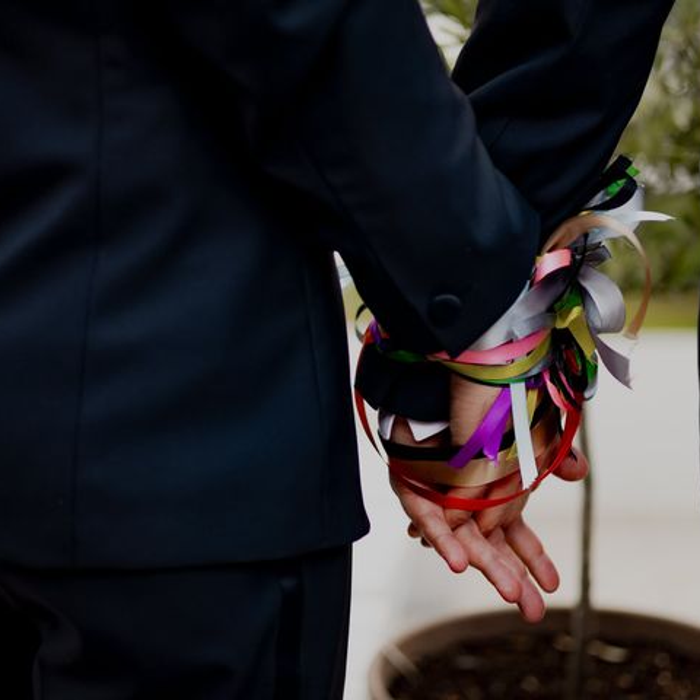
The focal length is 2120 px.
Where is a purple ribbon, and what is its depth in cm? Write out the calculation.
Position in the image: (486, 432)
Opposite edges: (460, 468), (511, 393)
Size in the image = √((511 − 460)² + (468 − 393)²) = 91 px
True size ≈ 6.5 cm
Distance from the camera = focal length × true size ÷ size in the image = 2120 × 6.5 ÷ 91 = 151.4 cm
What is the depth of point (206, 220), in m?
1.29
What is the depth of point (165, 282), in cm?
128.1
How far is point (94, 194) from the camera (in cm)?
126.4
